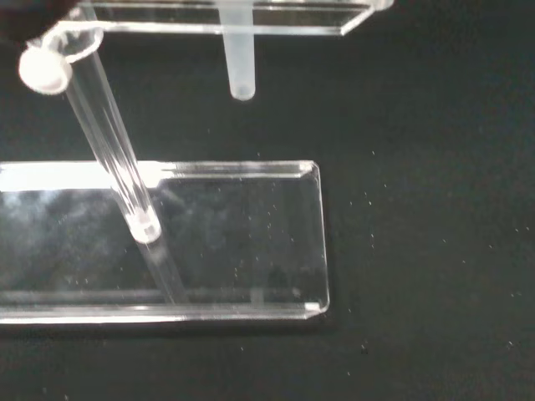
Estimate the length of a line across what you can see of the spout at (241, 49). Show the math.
Physical size ≈ 1.0 cm
Edges: (224, 50), (253, 49)
Size in pixels = sqrt((253 - 224)^2 + (50 - 49)^2) = 29 px
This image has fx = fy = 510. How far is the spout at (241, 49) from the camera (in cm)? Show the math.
Depth = focal length * physical size / size in pixels = 510 * 1.0 / 29 = 17.6 cm
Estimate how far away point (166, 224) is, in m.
0.29
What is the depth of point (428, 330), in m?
0.26
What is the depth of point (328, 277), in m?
0.28
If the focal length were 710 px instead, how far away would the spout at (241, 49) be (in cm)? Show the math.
Depth = focal length * physical size / size in pixels = 710 * 1.0 / 29 = 24.5 cm
